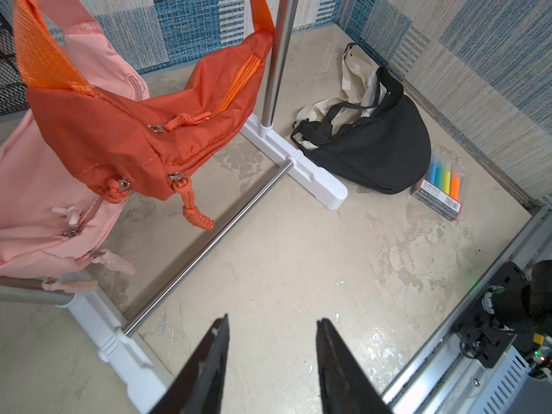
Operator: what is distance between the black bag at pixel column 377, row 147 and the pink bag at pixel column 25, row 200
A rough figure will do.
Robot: 552 millimetres.
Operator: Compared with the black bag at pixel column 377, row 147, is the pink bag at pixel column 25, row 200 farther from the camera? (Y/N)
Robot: N.
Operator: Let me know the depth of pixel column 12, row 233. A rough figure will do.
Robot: 180 millimetres.
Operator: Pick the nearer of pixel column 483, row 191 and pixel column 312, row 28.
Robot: Pixel column 483, row 191.
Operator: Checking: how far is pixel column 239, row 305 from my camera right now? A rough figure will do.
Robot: 360 millimetres.
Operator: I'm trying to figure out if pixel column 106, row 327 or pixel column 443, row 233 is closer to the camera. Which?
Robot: Pixel column 106, row 327.
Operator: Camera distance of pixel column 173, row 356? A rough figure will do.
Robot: 321 millimetres.
